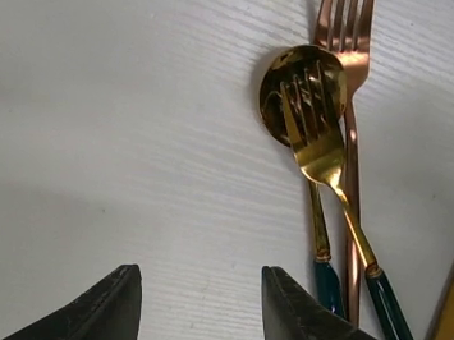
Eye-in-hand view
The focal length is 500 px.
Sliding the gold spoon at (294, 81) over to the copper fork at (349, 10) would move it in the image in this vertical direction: up.
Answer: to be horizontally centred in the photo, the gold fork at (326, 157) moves left.
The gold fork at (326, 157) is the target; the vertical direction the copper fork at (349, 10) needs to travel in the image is down.
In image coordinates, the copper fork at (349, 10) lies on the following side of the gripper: right.
